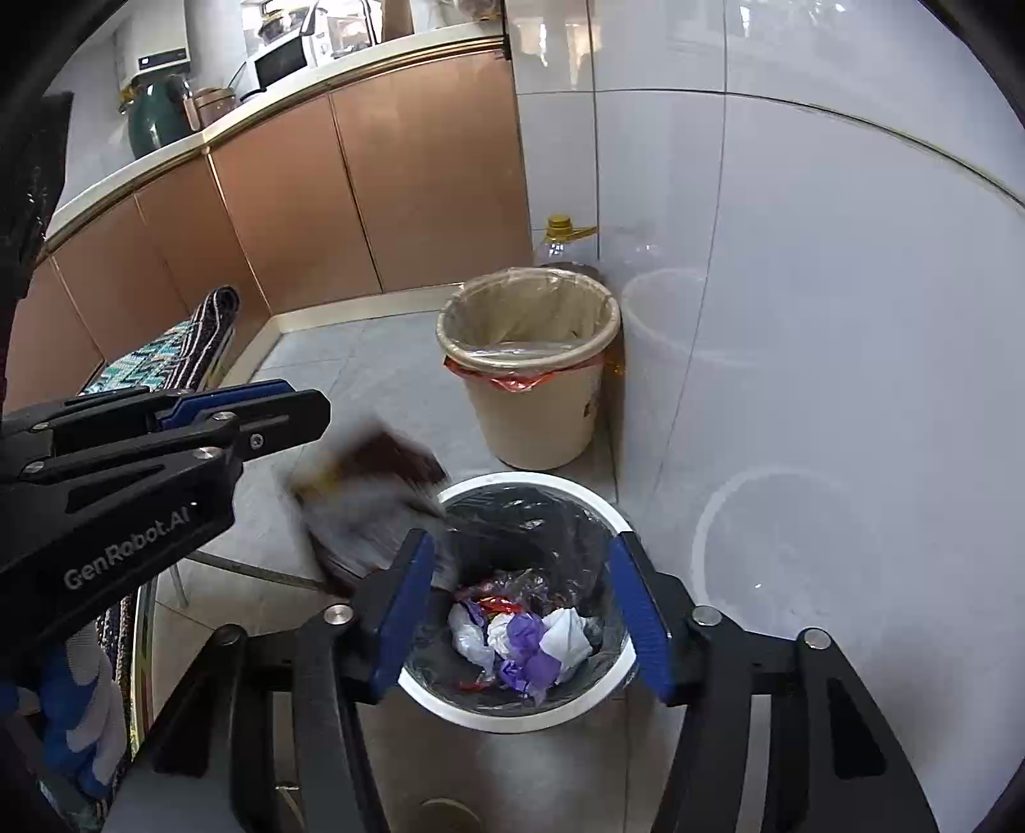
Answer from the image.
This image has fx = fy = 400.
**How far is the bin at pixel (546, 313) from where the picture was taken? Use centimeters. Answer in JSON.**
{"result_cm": 68.1}

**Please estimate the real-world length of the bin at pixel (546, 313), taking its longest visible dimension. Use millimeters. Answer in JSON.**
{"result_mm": 342}

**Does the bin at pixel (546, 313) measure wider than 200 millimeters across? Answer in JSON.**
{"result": true}

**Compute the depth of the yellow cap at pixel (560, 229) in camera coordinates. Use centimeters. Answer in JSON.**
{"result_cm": 64.0}

